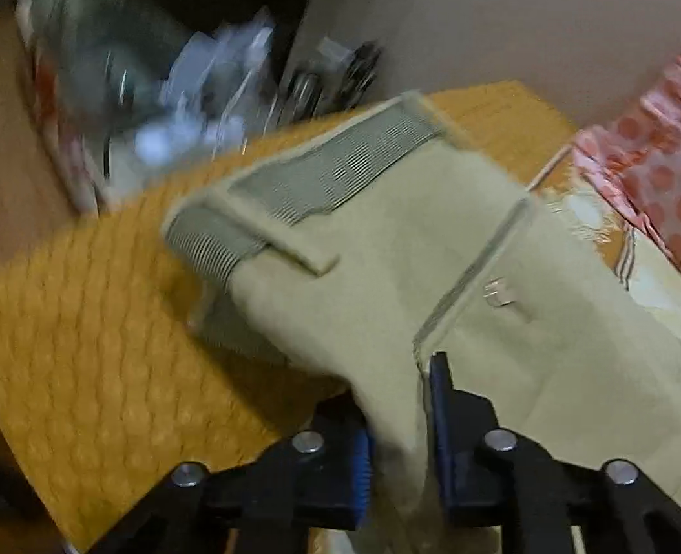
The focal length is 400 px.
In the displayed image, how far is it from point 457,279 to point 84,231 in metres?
0.157

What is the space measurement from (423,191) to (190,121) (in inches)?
18.39

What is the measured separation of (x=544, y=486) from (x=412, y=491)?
44 mm

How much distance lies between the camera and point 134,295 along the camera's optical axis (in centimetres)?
13.6

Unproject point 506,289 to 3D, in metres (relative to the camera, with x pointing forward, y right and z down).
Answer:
(0.160, 0.070, 0.005)

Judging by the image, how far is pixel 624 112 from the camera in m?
0.361

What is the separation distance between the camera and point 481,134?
29.8 centimetres

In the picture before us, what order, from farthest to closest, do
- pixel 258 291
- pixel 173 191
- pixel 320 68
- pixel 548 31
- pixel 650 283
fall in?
pixel 320 68
pixel 548 31
pixel 650 283
pixel 173 191
pixel 258 291

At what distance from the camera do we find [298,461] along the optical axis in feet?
0.252

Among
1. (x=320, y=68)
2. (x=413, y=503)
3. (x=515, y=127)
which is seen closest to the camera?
(x=413, y=503)

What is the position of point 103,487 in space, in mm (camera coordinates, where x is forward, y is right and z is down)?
(96, -78, 65)

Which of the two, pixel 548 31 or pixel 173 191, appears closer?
pixel 173 191

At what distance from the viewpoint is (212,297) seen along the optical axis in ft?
0.425

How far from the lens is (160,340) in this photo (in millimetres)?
131

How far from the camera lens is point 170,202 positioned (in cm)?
16.3

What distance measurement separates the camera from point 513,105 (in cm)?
37.2

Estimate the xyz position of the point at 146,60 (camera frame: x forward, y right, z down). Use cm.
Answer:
(69.8, -44.1, -45.5)

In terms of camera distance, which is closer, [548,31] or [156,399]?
[156,399]

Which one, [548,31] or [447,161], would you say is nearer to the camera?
[447,161]

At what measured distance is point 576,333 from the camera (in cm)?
15.7

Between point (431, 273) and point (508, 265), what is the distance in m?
0.038

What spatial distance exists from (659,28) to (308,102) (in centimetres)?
53.4

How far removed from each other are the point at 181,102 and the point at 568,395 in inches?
22.30
